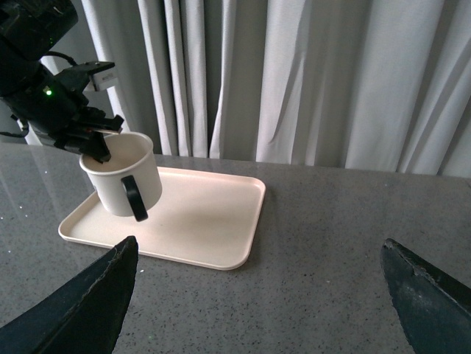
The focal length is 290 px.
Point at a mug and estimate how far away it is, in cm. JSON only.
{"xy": [126, 184], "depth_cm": 36.3}
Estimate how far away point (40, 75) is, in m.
0.298
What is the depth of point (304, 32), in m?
0.459
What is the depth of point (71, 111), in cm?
32.7
